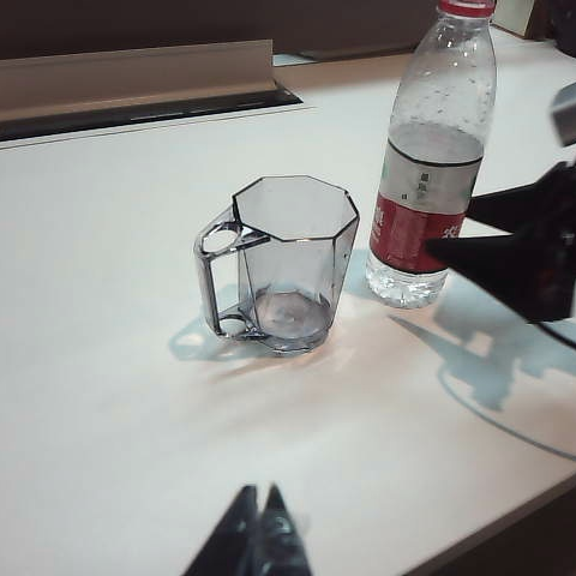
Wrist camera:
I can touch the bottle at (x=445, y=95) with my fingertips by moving 90 mm to the right, 19 mm up and 301 mm forward.
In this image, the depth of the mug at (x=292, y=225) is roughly 376 mm.
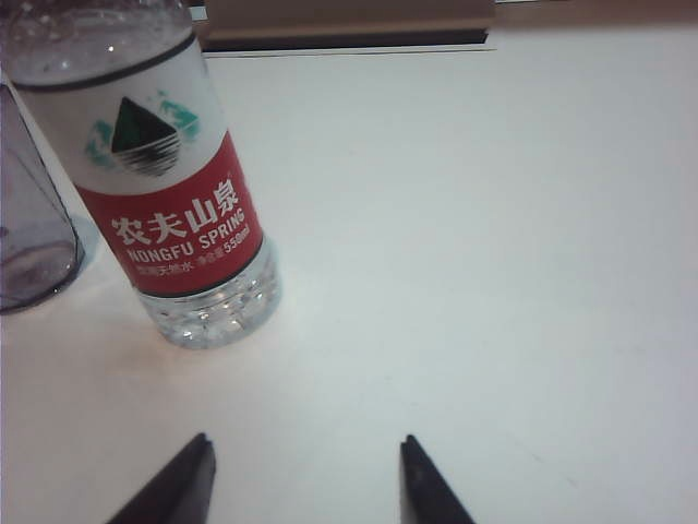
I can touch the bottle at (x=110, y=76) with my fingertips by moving 68 mm to the left, 50 mm up and 96 mm forward.
